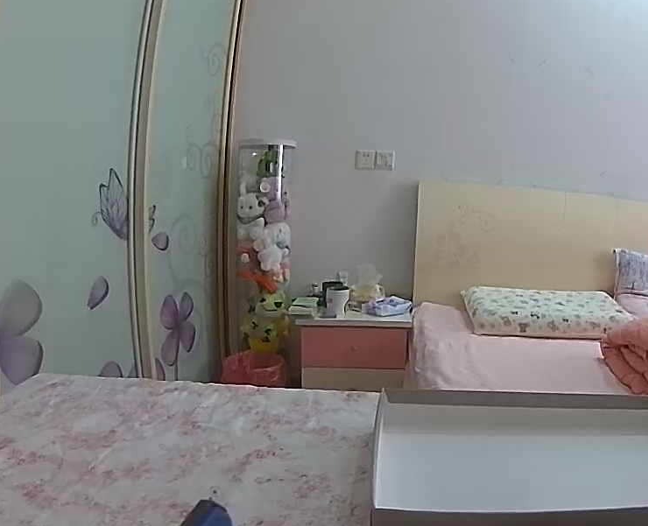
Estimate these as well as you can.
What is the depth value of pixel (130, 506), in metres? Tell me briefly. Pixel (130, 506) sits 0.34 m from the camera.
Pixel (515, 227) is how far from pixel (245, 456), in metres? Tell me briefly. From pixel (245, 456) to pixel (515, 227) it is 2.08 m.
What is the distance between the camera and pixel (397, 173), in metres? Tell me briefly. By my estimate, pixel (397, 173) is 2.39 m from the camera.
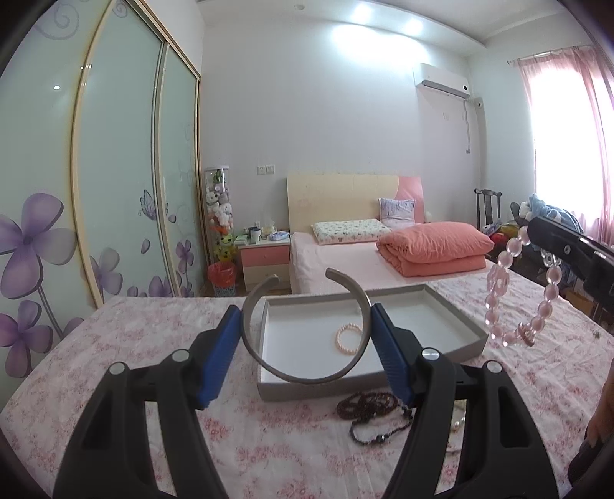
What is the depth value of pixel (254, 193), in metres? Tell me briefly. Pixel (254, 193) sits 2.25 m from the camera.
Pixel (483, 213) is how far from pixel (382, 161), in metres? Tell me briefly. From pixel (382, 161) to pixel (483, 213) it is 1.35 m.
What is the distance between the camera and pixel (382, 161), in metres? Tell me briefly. By my estimate, pixel (382, 161) is 2.29 m from the camera.
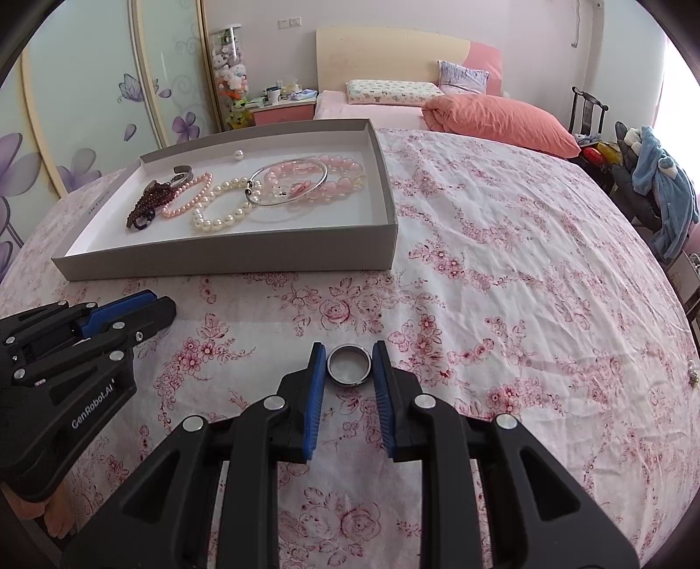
What is the depth value of pixel (258, 67), in metres? Tell me briefly. Pixel (258, 67) sits 1.51 m from the camera.
Pixel (264, 427) is how far from pixel (258, 67), in metres? Tell me briefly. From pixel (258, 67) to pixel (264, 427) it is 2.35 m.
What is the distance between the camera and pixel (278, 405), in metres? Tell me briefly. By my estimate, pixel (278, 405) is 0.07 m from the camera.
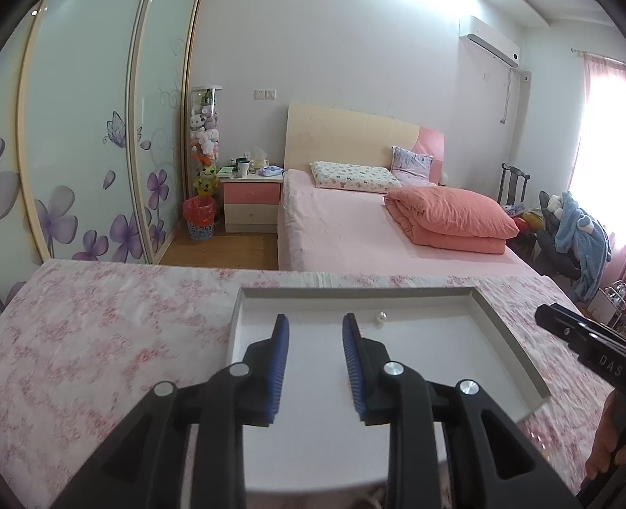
What is the depth value of pixel (194, 312), in metres? Tell me briefly. Pixel (194, 312) sits 0.27 m from the camera.
Pixel (194, 312) is how far from pixel (474, 74), in metres? Tell me briefly. From pixel (474, 74) to pixel (194, 312) it is 3.00 m.
What is the distance between the camera and pixel (134, 228), in metres? Tell me briefly. By my estimate, pixel (134, 228) is 1.20 m from the camera.
